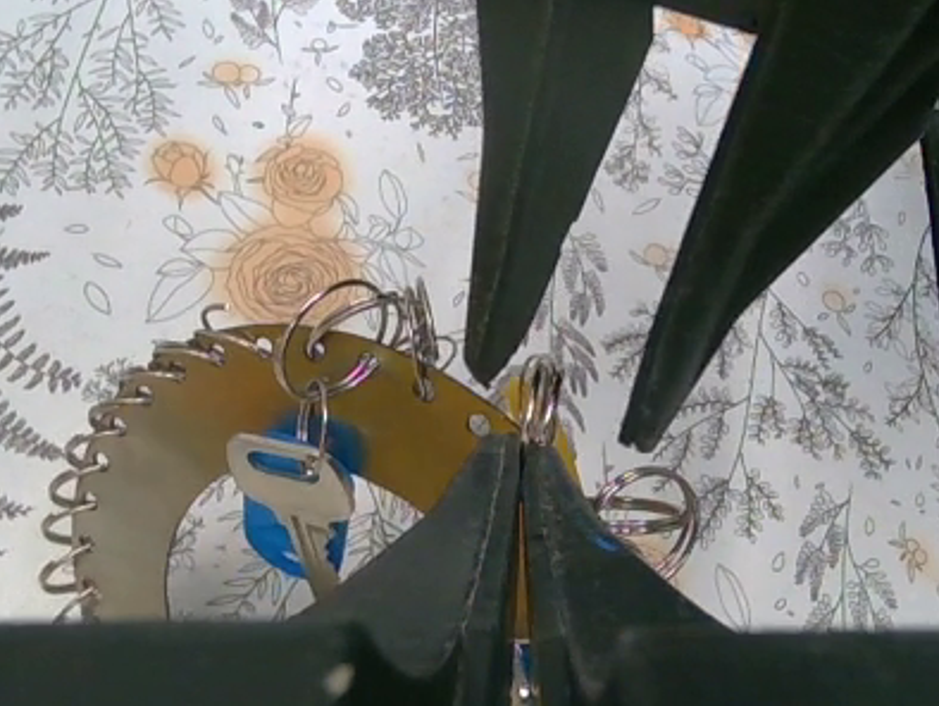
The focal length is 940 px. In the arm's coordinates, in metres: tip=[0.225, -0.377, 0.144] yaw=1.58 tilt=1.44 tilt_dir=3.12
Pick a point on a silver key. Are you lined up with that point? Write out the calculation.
Silver key: pixel (318, 499)
Spot straight below the gripper: (418, 650)
Gap right in the picture ≈ -0.031 m
Gap up in the picture ≈ 0.007 m
Picture right, in the arm's axes = (cos(yaw), sin(yaw)) = (cos(1.58), sin(1.58)) = (-0.009, 1.000)
Picture up, in the arm's axes = (-sin(yaw), cos(yaw)) = (-1.000, -0.009)
Move = gap right × picture right + gap up × picture up = -0.031 × (-0.009, 1.000) + 0.007 × (-1.000, -0.009) = (-0.007, -0.031) m
Goal = tip + move = (0.225, -0.377) + (-0.007, -0.031) = (0.218, -0.408) m
Distance to move = √((-0.007)² + (-0.031)²) = 0.032 m
Lined up (within 0.02 m)? 0.032 ≥ 0.02, so no
